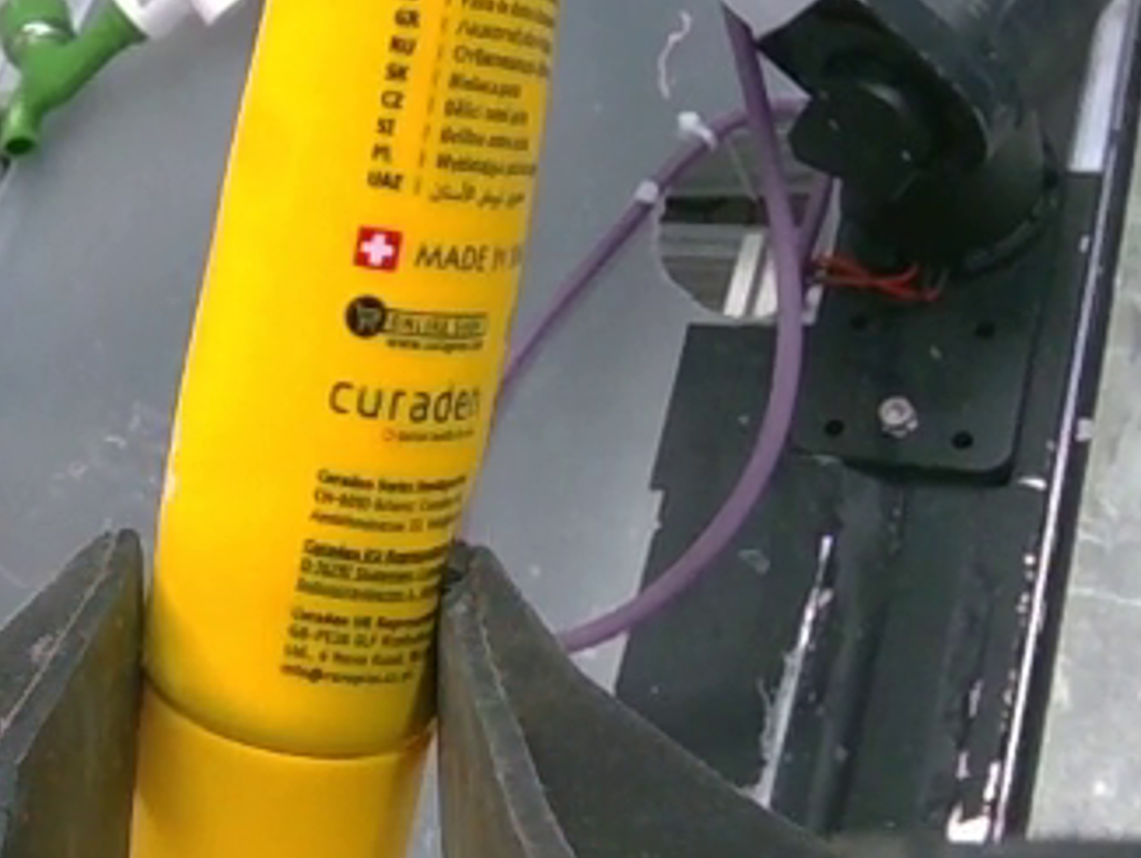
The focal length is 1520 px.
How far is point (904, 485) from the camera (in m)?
0.481
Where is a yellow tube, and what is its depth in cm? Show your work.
Location: (369, 250)
Endpoints: (217, 227), (516, 286)
Span in pixels = √((516 - 217)² + (286 - 227)²) = 305 px
Physical span ≈ 2.6 cm
Distance from the camera = focal length · physical span / span in pixels = 1520 · 2.6 / 305 = 13.0 cm
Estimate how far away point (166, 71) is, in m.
0.755
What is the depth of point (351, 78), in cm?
11.9
